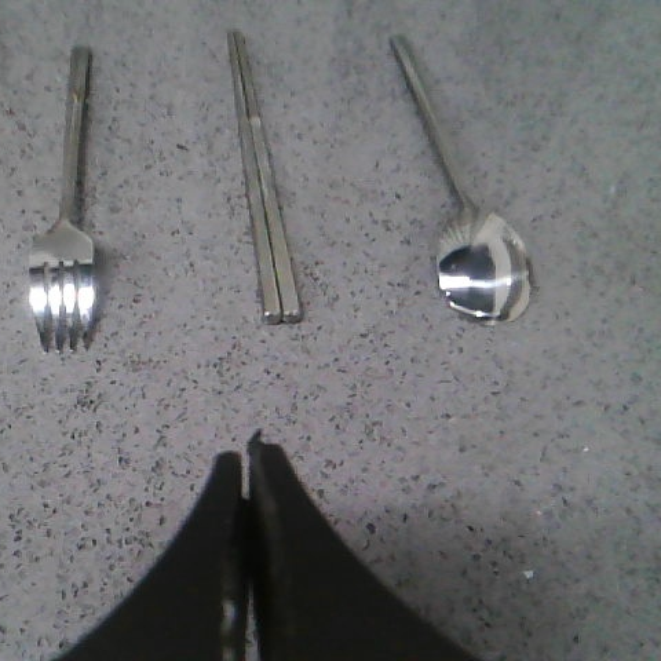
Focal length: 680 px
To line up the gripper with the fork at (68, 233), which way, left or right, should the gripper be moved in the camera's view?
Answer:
Left.
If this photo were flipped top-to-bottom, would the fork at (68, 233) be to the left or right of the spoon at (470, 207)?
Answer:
Left.
